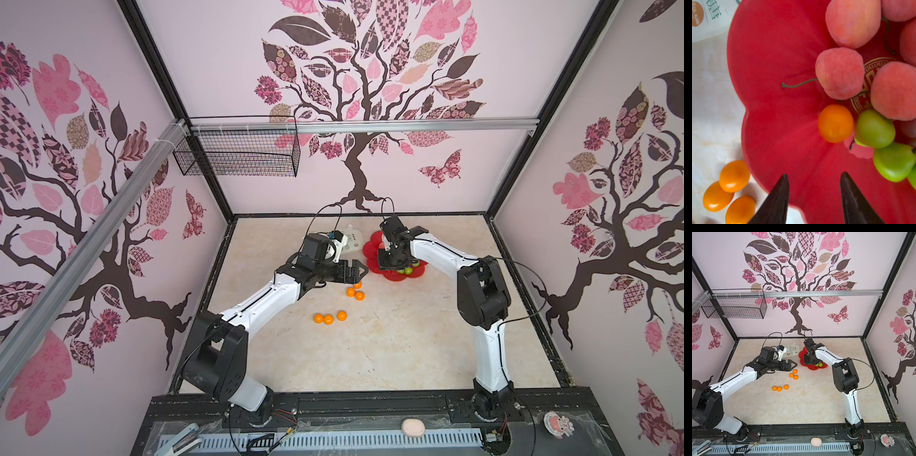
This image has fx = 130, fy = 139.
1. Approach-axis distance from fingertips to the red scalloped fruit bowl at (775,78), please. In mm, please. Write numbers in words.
Fifty-three millimetres.
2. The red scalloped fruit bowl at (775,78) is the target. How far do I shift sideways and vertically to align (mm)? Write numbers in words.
Thirty-four millimetres to the left; fifty-eight millimetres up.
